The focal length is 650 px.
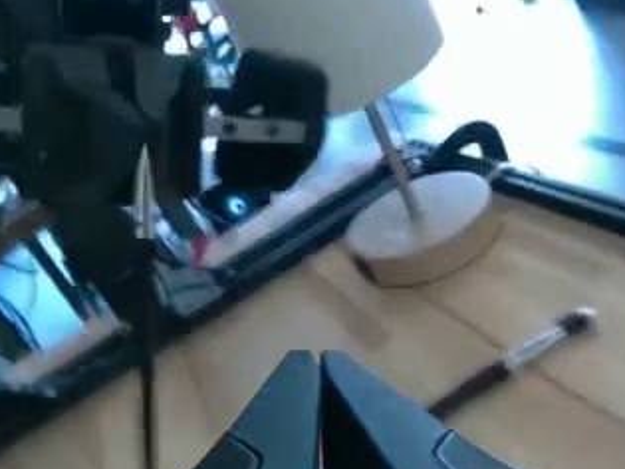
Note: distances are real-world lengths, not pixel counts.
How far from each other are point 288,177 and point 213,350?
1.194 feet

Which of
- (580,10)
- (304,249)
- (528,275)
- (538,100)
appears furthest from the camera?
(580,10)

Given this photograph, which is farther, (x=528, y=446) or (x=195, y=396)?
(x=195, y=396)

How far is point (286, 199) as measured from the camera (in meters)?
0.834

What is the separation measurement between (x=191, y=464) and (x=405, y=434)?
0.470m

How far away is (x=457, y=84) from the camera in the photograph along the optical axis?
354.4cm

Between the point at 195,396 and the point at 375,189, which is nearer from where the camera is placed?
the point at 195,396

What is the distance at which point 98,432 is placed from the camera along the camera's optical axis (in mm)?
597

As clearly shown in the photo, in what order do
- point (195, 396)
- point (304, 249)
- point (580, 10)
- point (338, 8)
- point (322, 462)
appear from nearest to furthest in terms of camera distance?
point (322, 462), point (338, 8), point (195, 396), point (304, 249), point (580, 10)

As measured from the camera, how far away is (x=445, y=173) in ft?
2.173

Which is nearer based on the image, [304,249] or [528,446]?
[528,446]

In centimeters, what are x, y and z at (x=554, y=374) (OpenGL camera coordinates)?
(15.6, -9.1, -42.4)

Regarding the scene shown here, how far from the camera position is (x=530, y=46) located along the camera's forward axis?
351.7 cm

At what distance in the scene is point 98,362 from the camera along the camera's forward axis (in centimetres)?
67.0

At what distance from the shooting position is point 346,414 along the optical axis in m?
0.085

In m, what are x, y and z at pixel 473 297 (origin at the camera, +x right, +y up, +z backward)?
(0.128, -0.051, -0.528)

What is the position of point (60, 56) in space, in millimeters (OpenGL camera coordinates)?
(-98, 69, -248)

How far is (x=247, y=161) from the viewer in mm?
302

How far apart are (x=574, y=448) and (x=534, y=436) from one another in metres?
0.024

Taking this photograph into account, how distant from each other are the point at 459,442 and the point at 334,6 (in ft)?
1.463

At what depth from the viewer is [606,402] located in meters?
0.389

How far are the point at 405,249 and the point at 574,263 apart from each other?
13.6 centimetres

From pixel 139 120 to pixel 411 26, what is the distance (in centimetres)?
33.8
